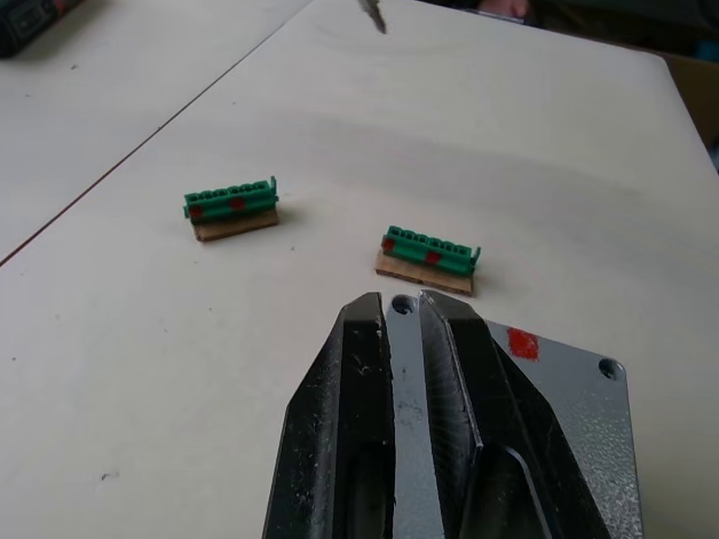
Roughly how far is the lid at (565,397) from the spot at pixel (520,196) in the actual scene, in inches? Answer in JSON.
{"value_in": 7.1}
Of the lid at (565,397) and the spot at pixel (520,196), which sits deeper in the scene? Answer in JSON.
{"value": "spot at pixel (520,196)"}
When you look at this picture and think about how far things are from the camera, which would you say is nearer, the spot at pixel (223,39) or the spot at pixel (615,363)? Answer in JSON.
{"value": "spot at pixel (615,363)"}
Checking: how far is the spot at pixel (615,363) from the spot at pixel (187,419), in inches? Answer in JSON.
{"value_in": 6.1}
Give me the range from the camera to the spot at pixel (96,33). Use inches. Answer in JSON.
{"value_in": 14.6}
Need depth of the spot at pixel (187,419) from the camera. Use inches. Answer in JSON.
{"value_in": 6.7}
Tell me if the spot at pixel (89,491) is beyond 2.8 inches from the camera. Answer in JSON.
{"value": true}
